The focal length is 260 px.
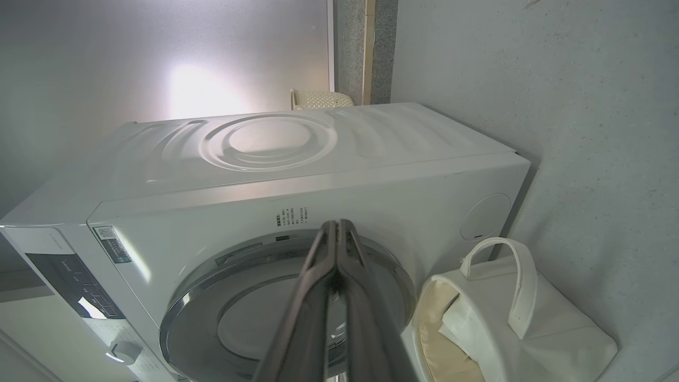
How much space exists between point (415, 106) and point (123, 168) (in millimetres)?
718

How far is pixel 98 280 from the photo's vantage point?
1.273 feet

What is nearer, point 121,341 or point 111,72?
point 121,341

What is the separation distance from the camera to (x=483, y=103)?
58.7 centimetres

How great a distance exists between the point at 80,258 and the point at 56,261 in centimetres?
3.7

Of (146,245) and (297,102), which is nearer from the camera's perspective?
(146,245)

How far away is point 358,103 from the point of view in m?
1.046

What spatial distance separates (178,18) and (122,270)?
1049mm

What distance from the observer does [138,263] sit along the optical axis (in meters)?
0.384

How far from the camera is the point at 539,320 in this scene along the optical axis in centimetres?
37.9

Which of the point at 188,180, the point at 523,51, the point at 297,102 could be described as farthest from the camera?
the point at 297,102

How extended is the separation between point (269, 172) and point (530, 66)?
0.509 m

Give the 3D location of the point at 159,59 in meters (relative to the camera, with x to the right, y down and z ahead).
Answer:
(-0.728, -0.536, 1.042)

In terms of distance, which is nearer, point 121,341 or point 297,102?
point 121,341

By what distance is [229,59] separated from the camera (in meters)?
1.110

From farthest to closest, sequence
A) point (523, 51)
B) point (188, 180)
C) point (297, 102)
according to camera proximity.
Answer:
point (297, 102)
point (523, 51)
point (188, 180)

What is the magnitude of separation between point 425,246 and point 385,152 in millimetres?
202

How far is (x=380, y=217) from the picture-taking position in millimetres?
446

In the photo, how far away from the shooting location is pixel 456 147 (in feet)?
1.655

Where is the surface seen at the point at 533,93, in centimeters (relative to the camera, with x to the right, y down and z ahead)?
(36.2, -17.8, 46.8)

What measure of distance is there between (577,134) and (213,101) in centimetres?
125.5

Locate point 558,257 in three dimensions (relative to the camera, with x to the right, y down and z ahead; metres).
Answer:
(0.399, 0.121, 0.457)

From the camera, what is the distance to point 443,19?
67.7 cm
